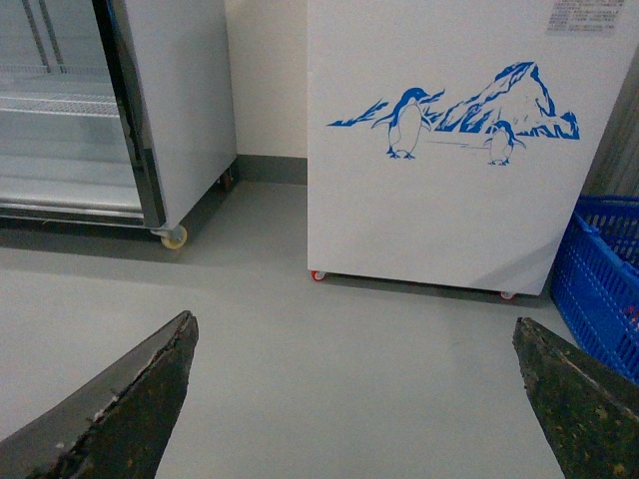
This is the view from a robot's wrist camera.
how far away is the surface at (593, 271) from the camera in this shot
72.0 cm.
I want to know how far the surface at (596, 294) is from the camera.
70.2 cm.
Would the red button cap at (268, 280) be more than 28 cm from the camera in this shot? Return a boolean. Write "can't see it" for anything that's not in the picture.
can't see it
